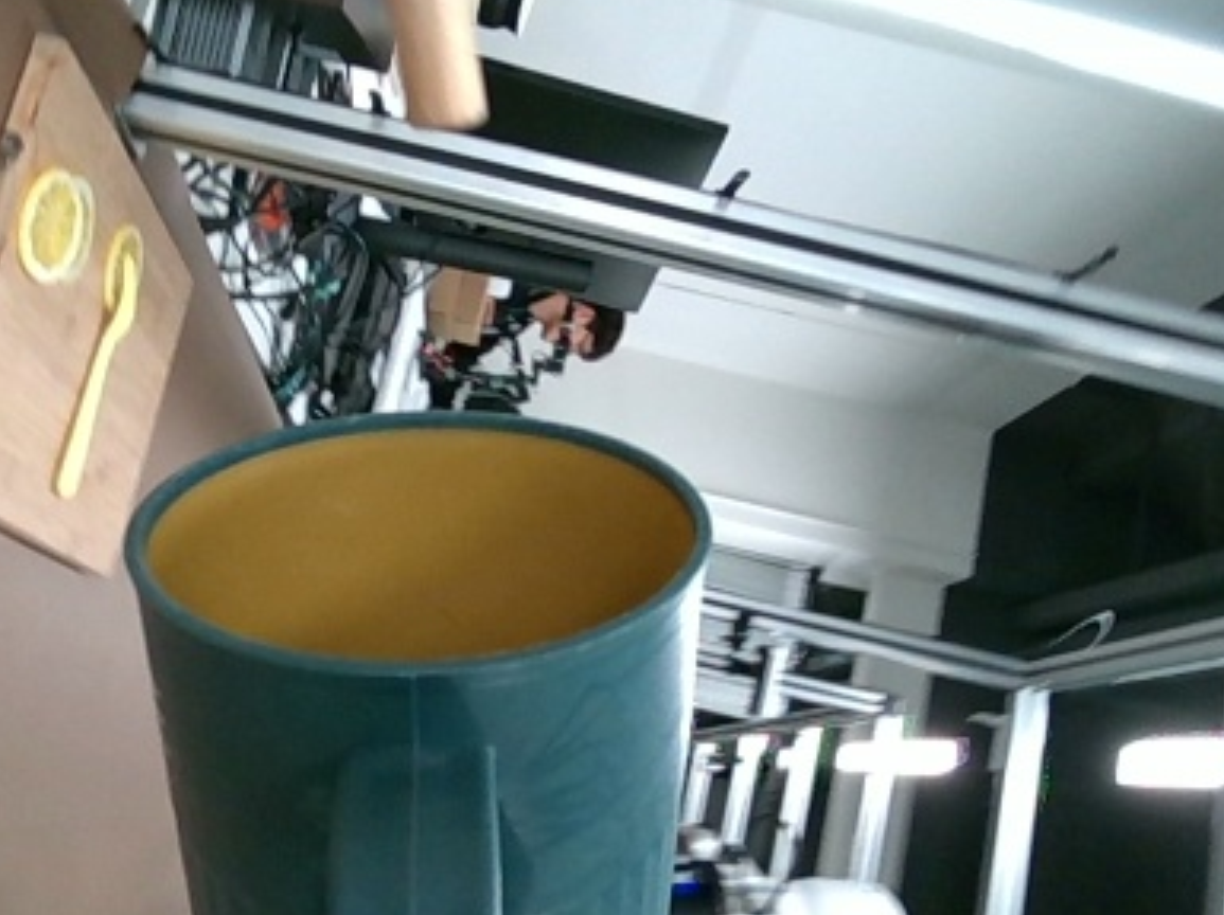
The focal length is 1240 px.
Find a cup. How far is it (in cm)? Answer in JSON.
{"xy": [433, 675], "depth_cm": 14.2}
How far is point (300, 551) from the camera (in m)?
0.20
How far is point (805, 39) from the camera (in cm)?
312.2
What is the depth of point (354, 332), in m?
1.59
